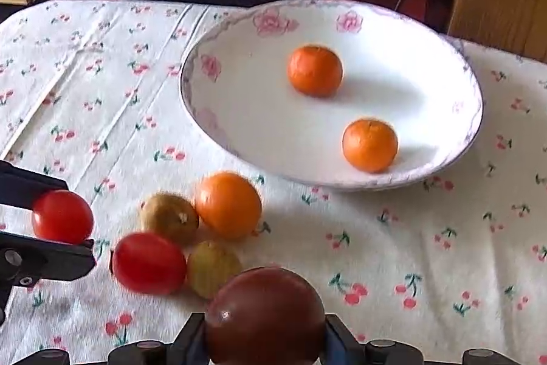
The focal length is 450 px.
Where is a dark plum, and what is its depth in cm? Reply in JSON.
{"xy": [265, 326], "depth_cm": 12.2}
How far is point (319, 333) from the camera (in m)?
0.127
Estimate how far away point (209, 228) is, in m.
0.220
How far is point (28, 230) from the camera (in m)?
0.230
